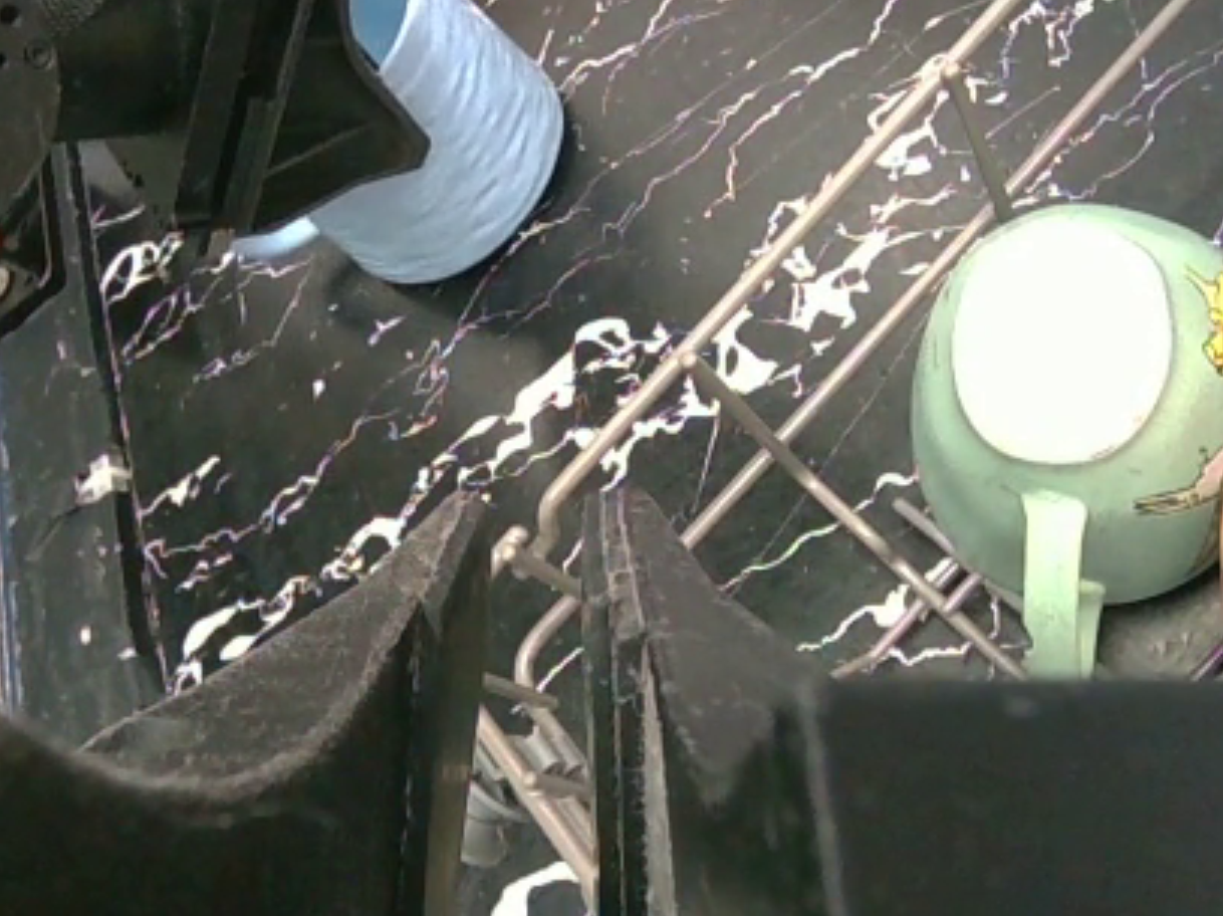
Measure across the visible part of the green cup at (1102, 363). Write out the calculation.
Real span: about 8.9 cm
Endpoints: (1010, 597), (1159, 222)
Span in pixels = sqrt((1159 - 1010)^2 + (597 - 222)^2) = 404 px
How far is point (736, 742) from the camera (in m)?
0.069
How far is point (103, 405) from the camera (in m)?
0.520
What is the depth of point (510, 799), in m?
0.343
